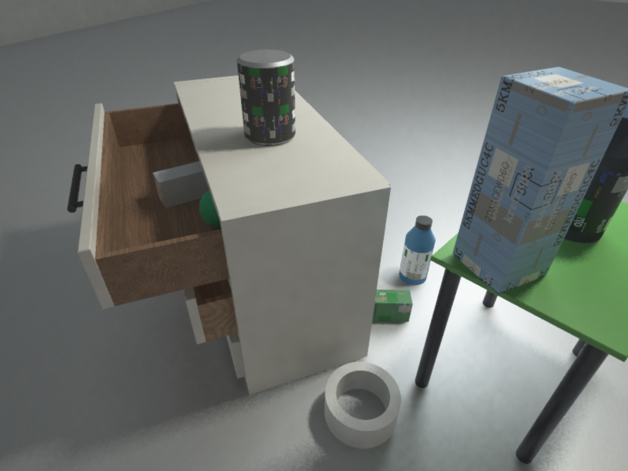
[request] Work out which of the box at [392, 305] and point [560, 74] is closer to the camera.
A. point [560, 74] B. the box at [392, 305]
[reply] A. point [560, 74]
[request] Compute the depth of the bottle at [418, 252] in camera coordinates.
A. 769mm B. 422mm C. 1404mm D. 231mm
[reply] A. 769mm
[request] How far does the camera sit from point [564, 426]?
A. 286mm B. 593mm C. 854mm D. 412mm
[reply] B. 593mm
